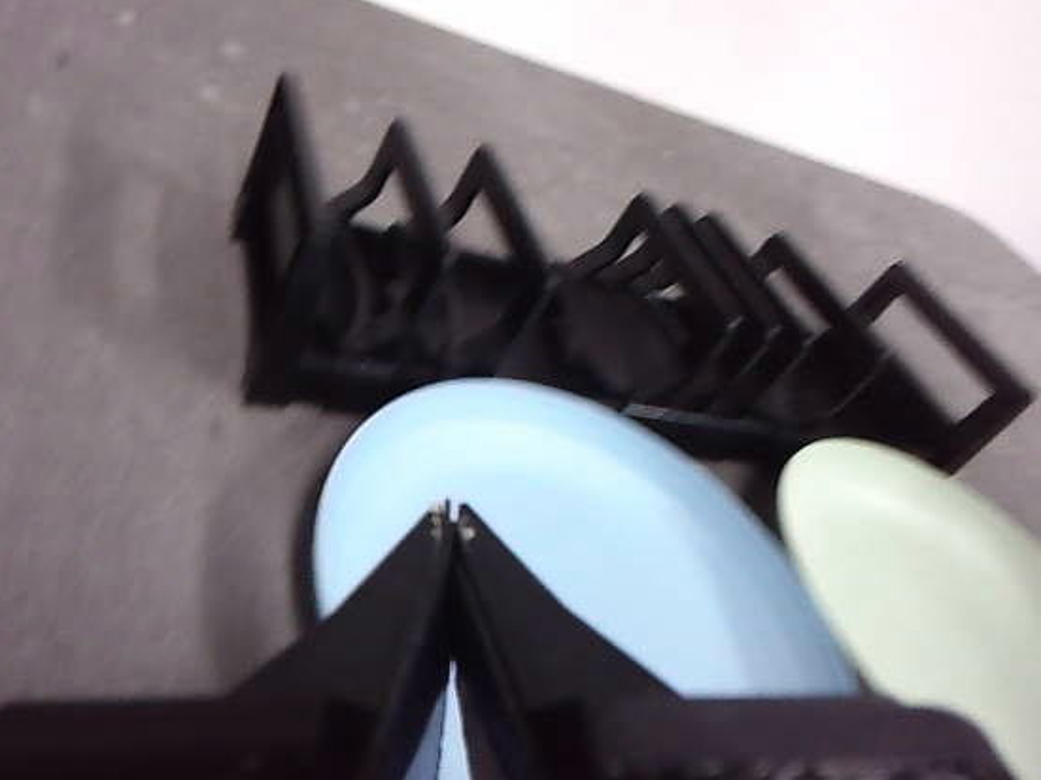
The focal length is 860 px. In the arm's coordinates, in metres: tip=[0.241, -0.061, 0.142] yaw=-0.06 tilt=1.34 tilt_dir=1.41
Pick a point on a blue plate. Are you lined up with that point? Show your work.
Blue plate: at (588, 529)
Where the gripper would land if lowered straight down: below the picture
Error right in the picture ≈ 0.112 m
Error up in the picture ≈ 0.150 m
Picture right, in the arm's axes = (cos(yaw), sin(yaw)) = (cos(-0.06), sin(-0.06)) = (0.998, -0.060)
Picture up, in the arm's axes = (-sin(yaw), cos(yaw)) = (0.060, 0.998)
Move = error right × picture right + error up × picture up = 0.112 × (0.998, -0.060) + 0.150 × (0.060, 0.998) = (0.121, 0.143) m
New position = tip + move = (0.241, -0.061) + (0.121, 0.143) = (0.362, 0.082) m
Distance to move = √(0.121² + 0.143²) = 0.187 m
Lined up (within 0.02 m)? 0.187 ≥ 0.02, so no
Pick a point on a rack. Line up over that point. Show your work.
Rack: at (626, 310)
Where the gripper would land if lowered straight down: below the picture
Error right in the picture ≈ 0.136 m
Error up in the picture ≈ 0.281 m
Picture right, in the arm's axes = (cos(yaw), sin(yaw)) = (cos(-0.06), sin(-0.06)) = (0.998, -0.060)
Picture up, in the arm's axes = (-sin(yaw), cos(yaw)) = (0.060, 0.998)
Move = error right × picture right + error up × picture up = 0.136 × (0.998, -0.060) + 0.281 × (0.060, 0.998) = (0.153, 0.272) m
New position = tip + move = (0.241, -0.061) + (0.153, 0.272) = (0.394, 0.211) m
Distance to move = √(0.153² + 0.272²) = 0.312 m
Lined up already (within 0.02 m)? 0.312 ≥ 0.02, so no
